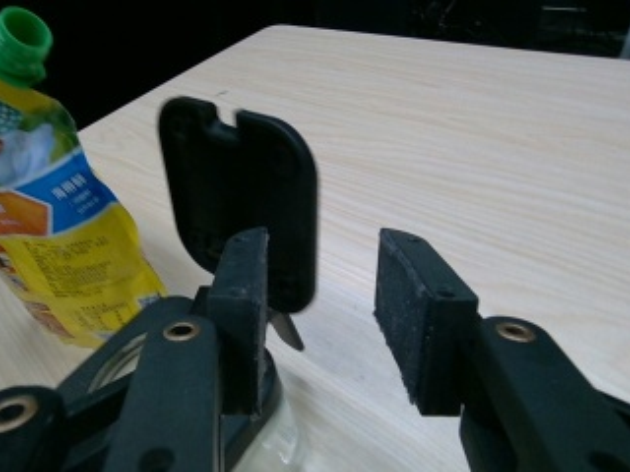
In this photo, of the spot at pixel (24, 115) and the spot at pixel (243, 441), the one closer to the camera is the spot at pixel (243, 441).
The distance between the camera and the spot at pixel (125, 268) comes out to 9.2 inches.
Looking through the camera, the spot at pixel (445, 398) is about 3.0 inches away.
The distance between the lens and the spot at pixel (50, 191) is 7.6 inches.
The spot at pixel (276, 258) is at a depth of 5.8 inches.
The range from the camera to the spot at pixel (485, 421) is 2.7 inches.
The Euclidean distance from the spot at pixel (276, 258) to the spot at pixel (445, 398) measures 3.2 inches.
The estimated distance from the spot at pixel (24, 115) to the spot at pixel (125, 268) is 3.7 inches.
